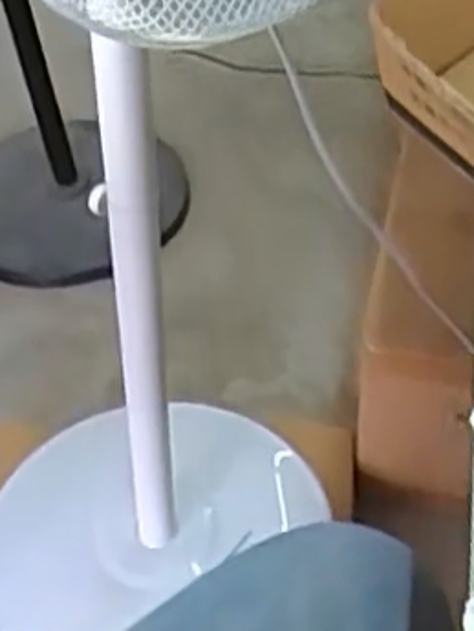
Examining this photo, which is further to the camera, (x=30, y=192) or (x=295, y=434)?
(x=30, y=192)

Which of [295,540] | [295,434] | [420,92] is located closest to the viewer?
[420,92]

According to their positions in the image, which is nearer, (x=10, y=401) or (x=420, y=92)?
(x=420, y=92)

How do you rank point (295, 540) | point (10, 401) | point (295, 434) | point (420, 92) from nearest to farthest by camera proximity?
point (420, 92) → point (295, 540) → point (295, 434) → point (10, 401)

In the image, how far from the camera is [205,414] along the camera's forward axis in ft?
4.37

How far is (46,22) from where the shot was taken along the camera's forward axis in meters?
1.58

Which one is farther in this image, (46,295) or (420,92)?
(46,295)

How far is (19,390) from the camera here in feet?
5.09

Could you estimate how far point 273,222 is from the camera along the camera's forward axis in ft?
5.63

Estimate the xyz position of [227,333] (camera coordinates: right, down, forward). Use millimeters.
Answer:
(-13, 25, 1611)

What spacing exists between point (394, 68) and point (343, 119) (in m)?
1.11

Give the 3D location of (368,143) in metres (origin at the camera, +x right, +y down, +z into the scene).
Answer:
(0.201, -0.263, 1.673)

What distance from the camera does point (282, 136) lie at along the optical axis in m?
1.67

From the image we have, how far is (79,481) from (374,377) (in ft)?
1.11

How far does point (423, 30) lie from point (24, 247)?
1.12m

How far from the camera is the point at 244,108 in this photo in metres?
1.65

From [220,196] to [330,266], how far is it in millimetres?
274

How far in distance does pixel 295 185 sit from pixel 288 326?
0.851 ft

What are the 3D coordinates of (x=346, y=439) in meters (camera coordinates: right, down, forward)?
(0.132, 0.148, 1.347)

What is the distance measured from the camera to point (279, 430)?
4.564 feet

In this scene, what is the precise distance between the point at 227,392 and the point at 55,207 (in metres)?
0.38

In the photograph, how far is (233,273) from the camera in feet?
5.52

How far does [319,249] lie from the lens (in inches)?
65.05
